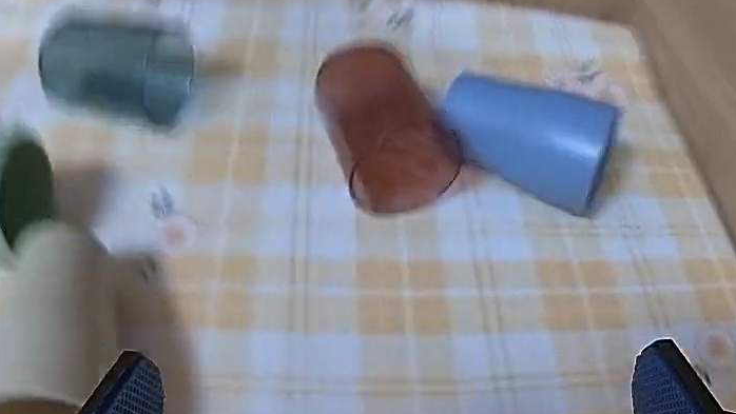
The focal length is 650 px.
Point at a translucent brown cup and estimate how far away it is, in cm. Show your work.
Position in the image: (400, 161)
Edge pixels: (359, 44), (418, 208)
Apparent size = √((418 - 359)² + (208 - 44)²) = 174 px
Physical size ≈ 10.8 cm
Distance from the camera = focal length · physical size / apparent size = 650 · 10.8 / 174 = 40.3 cm
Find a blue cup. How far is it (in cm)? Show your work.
Position in the image: (546, 142)
Edge pixels: (441, 107), (606, 164)
Apparent size = √((606 - 441)² + (164 - 107)²) = 175 px
Physical size ≈ 10.2 cm
Distance from the camera = focal length · physical size / apparent size = 650 · 10.2 / 175 = 37.9 cm
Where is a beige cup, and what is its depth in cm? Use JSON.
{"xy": [54, 342], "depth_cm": 24.3}
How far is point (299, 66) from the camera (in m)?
0.475
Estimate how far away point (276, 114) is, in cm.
43.8
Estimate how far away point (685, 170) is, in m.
0.448
